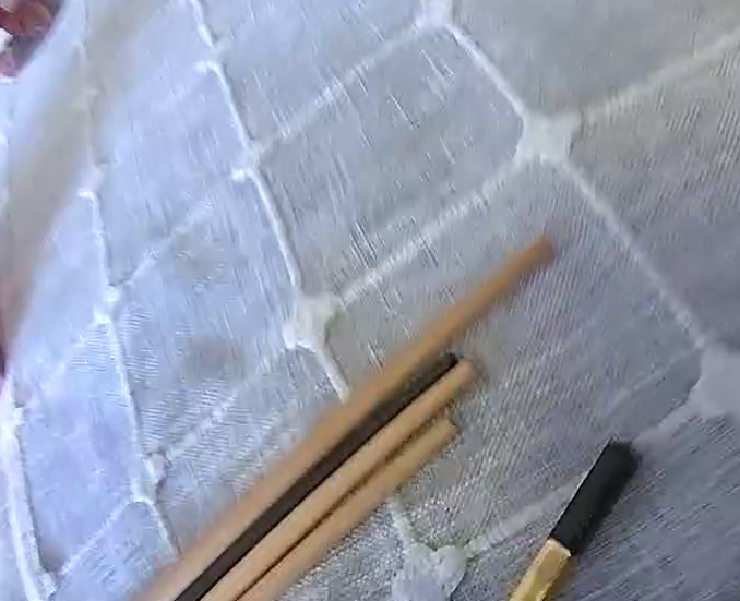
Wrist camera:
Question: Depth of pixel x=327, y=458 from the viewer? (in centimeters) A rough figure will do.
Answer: Close to 15 cm.

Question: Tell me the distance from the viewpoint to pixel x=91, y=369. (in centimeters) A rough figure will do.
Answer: Its depth is about 23 cm.

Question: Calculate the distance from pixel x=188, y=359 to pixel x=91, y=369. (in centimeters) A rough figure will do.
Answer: That's roughly 6 cm.

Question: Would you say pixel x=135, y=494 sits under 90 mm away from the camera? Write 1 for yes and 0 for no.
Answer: 0

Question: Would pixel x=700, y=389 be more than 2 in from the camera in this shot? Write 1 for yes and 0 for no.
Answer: 1

